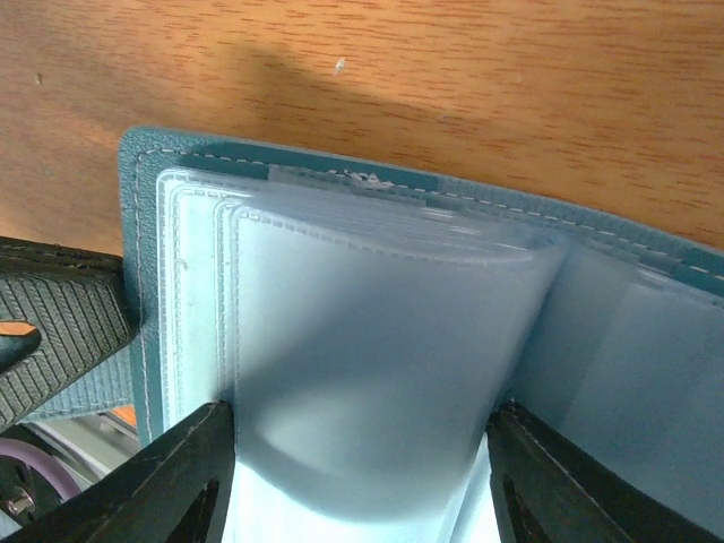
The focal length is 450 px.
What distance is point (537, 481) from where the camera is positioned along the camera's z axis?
0.07 metres

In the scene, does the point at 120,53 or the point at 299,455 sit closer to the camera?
the point at 299,455

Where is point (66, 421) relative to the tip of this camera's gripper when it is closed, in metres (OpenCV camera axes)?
(-0.145, 0.042, 0.122)

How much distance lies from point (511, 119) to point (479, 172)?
0.43 inches

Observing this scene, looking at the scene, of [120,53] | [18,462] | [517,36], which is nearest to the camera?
[517,36]

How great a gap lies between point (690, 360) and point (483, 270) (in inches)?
1.52

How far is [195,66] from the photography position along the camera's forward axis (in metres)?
0.11

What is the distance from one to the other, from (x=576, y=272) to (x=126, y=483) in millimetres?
77

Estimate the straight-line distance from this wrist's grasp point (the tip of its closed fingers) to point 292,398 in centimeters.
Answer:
1.9

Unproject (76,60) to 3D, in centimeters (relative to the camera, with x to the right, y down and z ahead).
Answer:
(-7.9, -5.8, 12.3)

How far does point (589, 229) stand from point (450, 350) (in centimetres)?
3.1

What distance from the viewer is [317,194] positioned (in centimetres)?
7.8

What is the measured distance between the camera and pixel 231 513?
0.10 meters

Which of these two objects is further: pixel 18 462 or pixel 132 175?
pixel 18 462

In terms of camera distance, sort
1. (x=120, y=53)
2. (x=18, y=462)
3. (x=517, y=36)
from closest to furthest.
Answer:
(x=517, y=36), (x=120, y=53), (x=18, y=462)

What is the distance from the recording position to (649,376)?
76mm

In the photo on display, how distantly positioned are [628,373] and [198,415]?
0.08 m

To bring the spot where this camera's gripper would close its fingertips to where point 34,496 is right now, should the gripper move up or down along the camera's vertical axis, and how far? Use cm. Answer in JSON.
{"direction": "down", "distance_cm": 8.5}

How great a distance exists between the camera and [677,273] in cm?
7.1

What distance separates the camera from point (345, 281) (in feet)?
0.24

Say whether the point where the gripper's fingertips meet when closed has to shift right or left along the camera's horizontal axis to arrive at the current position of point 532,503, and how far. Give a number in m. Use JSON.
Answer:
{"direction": "right", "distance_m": 0.027}

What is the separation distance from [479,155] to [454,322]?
0.03 metres

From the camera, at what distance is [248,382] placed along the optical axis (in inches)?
3.45

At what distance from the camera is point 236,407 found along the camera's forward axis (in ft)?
0.30

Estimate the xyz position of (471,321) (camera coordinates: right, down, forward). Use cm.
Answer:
(1.9, 0.9, 7.3)

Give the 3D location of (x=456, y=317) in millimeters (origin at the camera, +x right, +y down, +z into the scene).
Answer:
(16, 8, 73)

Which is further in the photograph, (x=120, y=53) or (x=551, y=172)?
(x=120, y=53)
